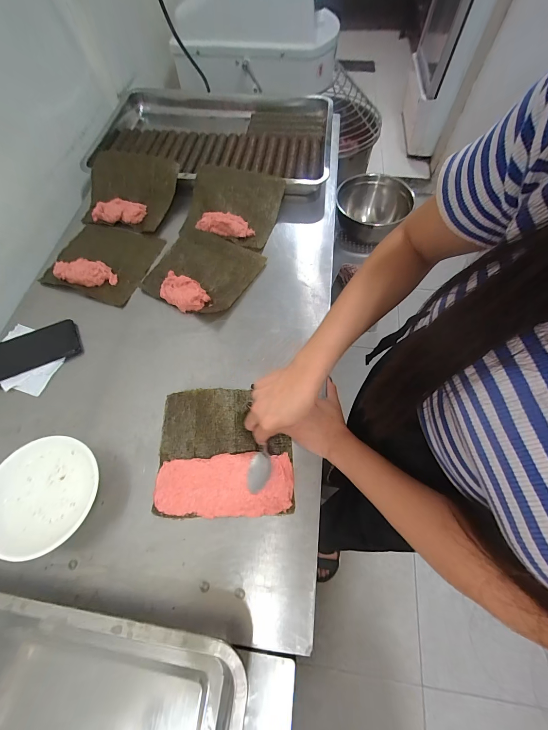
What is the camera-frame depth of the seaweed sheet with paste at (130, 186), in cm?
67.2
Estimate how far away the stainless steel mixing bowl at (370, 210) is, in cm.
110.3
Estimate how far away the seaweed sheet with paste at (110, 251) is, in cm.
60.9
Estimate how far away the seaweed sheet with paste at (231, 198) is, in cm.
65.1
